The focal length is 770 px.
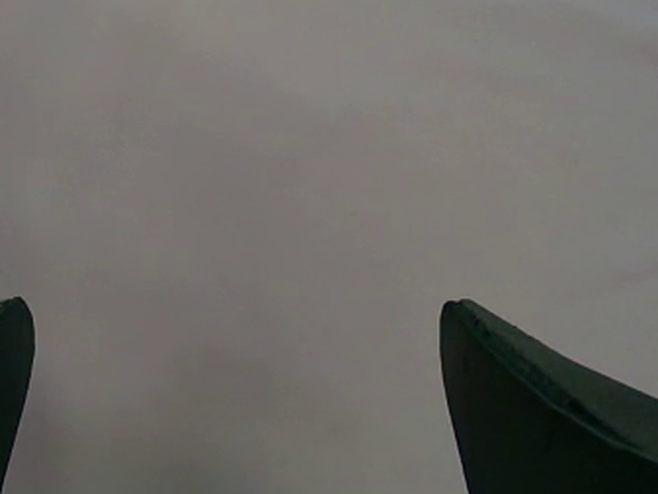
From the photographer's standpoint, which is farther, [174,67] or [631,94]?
[631,94]

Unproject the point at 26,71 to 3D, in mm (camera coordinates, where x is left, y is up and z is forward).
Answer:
(90, 52, 221)

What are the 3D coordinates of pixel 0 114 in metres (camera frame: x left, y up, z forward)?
(0.096, 0.039, 0.216)

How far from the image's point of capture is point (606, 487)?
0.08 meters

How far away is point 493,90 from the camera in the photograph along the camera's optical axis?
309mm

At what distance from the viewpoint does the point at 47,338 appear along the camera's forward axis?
214mm

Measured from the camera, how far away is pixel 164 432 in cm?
22.7

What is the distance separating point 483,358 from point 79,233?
14.0 centimetres

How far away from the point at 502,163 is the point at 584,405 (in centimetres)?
22.1

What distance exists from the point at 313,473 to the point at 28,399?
0.305ft

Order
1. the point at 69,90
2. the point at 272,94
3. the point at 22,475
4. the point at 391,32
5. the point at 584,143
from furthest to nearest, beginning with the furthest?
1. the point at 584,143
2. the point at 391,32
3. the point at 272,94
4. the point at 69,90
5. the point at 22,475

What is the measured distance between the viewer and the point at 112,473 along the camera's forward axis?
21.8 cm

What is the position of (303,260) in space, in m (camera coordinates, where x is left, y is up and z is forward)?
(0.009, -0.004, 0.257)

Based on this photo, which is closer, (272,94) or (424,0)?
(272,94)

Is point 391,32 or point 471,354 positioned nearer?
point 471,354

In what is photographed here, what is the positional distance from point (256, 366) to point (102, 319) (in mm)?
51

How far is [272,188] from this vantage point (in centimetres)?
25.5

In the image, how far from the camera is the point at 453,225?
29.0 cm

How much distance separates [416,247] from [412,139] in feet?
0.13

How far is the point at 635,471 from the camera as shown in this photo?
75mm

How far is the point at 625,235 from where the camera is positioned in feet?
1.10

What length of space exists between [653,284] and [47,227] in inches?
9.86

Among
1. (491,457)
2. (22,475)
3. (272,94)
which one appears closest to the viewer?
(491,457)
